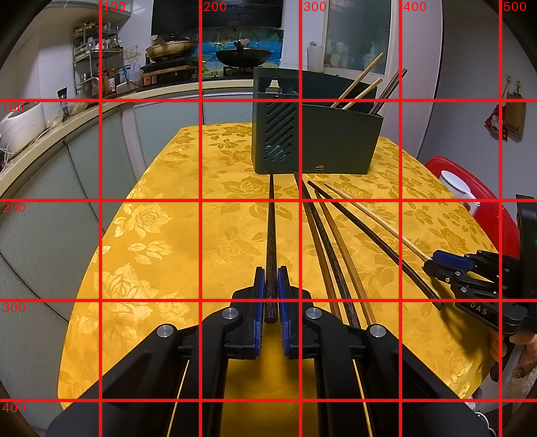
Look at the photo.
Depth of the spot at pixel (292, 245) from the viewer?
Approx. 211 mm
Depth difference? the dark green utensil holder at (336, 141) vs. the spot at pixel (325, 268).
Approx. 105 mm
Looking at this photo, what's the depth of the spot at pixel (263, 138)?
Approx. 275 mm
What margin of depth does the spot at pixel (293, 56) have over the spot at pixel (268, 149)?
Approx. 824 mm
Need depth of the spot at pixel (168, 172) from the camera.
Approx. 313 mm
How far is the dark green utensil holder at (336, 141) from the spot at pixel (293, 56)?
Approx. 1339 mm
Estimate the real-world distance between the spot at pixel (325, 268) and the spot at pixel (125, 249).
Approx. 214 mm
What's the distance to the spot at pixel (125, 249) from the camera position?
Approx. 189 mm
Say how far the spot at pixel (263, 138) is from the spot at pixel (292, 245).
Approx. 160 mm
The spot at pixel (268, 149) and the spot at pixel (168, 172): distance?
Approx. 172 mm
